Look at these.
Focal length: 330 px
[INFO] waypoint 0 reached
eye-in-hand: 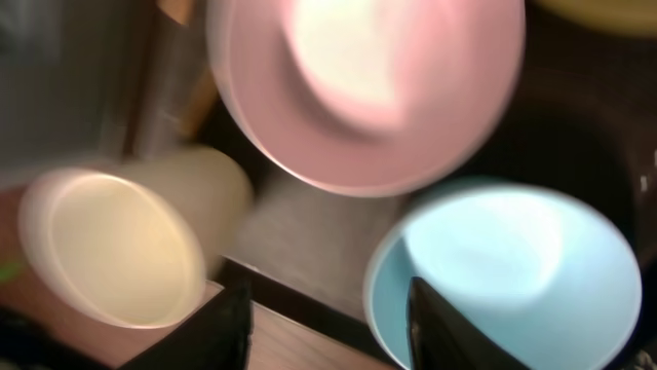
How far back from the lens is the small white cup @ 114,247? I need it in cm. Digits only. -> 15.7
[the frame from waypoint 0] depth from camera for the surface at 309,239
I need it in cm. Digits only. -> 21.9
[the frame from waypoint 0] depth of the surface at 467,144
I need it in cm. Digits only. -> 13.7
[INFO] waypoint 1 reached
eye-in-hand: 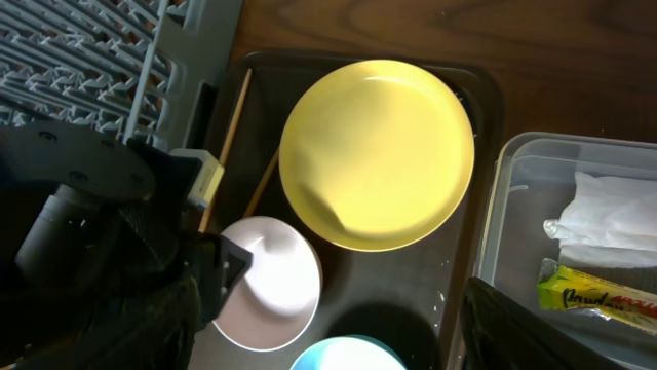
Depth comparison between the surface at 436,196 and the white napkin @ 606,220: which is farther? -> surface at 436,196
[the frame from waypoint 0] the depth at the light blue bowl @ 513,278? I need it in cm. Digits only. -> 19.6
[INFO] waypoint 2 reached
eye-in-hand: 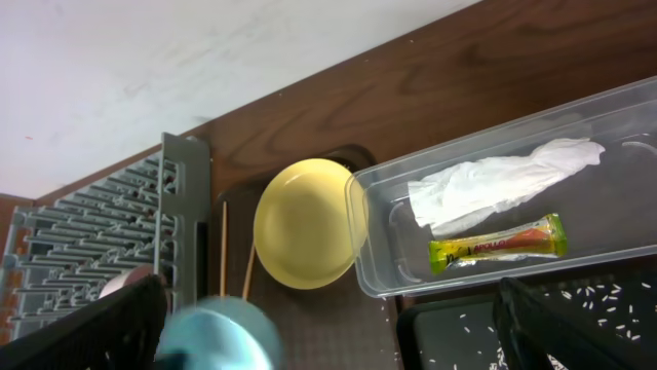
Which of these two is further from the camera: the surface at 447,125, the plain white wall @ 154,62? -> plain white wall @ 154,62
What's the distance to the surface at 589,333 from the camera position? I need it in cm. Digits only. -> 6.5
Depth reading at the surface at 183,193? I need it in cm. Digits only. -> 55.9
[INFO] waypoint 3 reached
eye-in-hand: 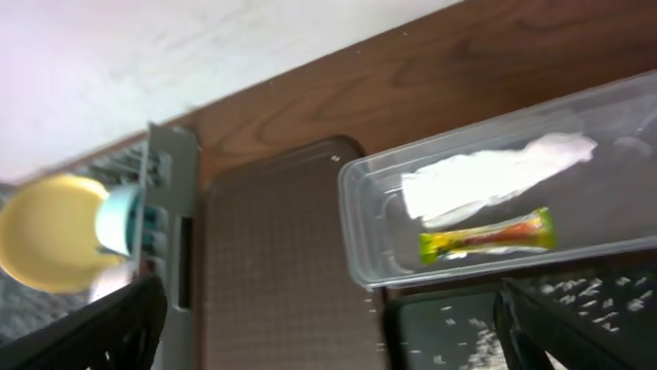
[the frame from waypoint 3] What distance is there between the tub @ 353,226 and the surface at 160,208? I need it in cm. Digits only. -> 33.1
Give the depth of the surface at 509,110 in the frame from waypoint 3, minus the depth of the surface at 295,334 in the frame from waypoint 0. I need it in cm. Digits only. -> 14.9
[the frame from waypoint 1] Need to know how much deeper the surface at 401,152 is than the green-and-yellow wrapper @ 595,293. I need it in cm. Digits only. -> 7.5
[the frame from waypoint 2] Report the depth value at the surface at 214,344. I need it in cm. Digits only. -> 29.0
